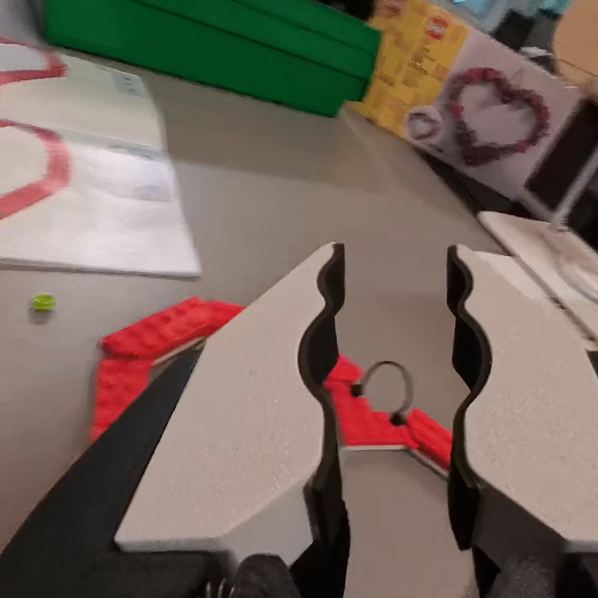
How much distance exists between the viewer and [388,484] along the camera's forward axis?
210mm

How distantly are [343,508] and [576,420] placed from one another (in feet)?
0.45

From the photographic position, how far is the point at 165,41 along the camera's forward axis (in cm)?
44.4

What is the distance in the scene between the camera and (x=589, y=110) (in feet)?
7.41

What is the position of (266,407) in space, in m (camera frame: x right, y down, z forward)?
(-0.004, 0.018, 0.085)

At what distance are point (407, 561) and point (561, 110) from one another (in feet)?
1.69

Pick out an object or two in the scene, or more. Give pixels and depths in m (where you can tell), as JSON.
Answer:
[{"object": "loose lime stud", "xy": [43, 302], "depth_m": 0.224}, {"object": "open instruction booklet", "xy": [22, 161], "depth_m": 0.293}, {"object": "black ring", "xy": [385, 380]}, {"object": "lego box", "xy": [480, 109], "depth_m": 0.546}]

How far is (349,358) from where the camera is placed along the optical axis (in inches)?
10.33

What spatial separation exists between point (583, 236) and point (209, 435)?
209.1 cm

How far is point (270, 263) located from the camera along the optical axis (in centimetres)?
30.4

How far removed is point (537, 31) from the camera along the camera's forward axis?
11.076ft

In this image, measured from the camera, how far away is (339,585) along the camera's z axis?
171 mm

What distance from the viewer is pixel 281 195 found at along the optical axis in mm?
373

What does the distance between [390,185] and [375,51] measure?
5.80 inches

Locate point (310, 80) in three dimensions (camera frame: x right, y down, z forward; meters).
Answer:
(0.017, -0.216, 0.508)
